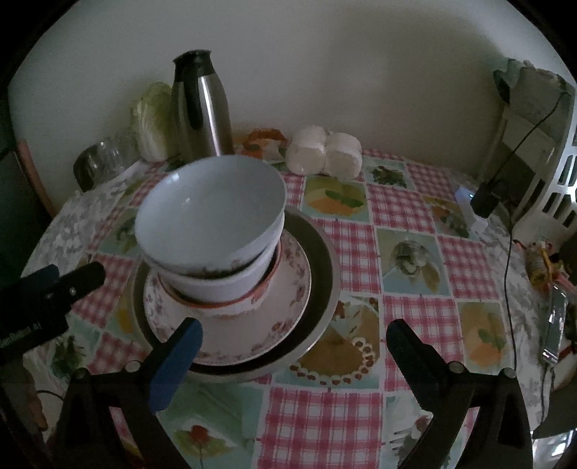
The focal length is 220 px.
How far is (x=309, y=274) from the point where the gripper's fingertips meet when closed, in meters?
0.091

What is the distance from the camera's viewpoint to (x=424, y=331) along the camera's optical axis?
234 mm

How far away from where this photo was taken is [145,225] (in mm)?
135

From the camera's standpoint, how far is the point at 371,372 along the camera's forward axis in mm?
209

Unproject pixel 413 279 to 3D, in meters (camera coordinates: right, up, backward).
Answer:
(0.174, -0.036, -0.282)

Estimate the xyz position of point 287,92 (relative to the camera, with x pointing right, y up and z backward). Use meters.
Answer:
(-0.011, 0.413, -0.460)

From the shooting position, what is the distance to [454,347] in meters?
0.216

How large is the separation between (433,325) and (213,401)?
0.922 ft

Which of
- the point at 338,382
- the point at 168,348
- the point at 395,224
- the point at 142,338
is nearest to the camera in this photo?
the point at 168,348

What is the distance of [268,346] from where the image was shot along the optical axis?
17.0cm

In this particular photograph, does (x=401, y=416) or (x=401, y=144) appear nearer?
(x=401, y=416)

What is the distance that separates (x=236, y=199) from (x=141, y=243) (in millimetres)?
79

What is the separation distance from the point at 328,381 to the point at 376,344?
2.78 inches

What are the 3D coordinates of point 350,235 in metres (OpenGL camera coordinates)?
(0.089, 0.029, -0.330)

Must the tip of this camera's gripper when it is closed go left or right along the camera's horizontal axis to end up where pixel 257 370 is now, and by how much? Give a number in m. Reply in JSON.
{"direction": "left", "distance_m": 0.028}

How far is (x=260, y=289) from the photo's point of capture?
6.62 inches

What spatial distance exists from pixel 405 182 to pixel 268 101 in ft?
1.313

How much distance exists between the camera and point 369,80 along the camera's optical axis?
0.404 m

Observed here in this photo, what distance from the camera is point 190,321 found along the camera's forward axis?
0.092m

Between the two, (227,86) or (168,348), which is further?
(227,86)

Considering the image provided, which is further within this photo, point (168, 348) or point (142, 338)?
point (142, 338)

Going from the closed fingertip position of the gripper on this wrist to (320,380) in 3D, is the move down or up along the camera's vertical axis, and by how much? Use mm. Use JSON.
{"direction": "down", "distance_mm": 96}

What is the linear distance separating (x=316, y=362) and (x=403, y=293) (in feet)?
0.487

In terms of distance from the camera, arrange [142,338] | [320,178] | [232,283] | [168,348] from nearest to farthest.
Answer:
1. [168,348]
2. [232,283]
3. [142,338]
4. [320,178]

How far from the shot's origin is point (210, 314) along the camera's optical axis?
0.526ft

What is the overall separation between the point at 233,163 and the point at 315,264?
0.130 metres

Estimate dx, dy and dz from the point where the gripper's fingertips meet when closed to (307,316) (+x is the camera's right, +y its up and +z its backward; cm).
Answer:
(1.3, -1.9, -6.3)
